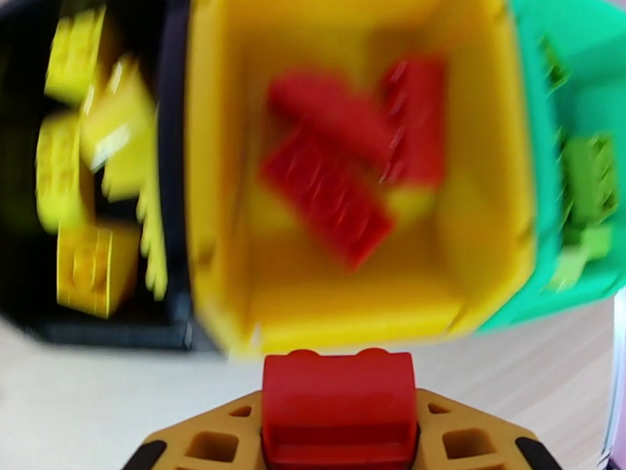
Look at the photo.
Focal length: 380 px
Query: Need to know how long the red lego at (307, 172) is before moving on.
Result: 63 millimetres
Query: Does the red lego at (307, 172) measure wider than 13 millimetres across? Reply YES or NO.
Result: YES
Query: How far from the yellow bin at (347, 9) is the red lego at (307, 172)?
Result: 88 millimetres
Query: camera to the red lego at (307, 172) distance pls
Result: 166 millimetres
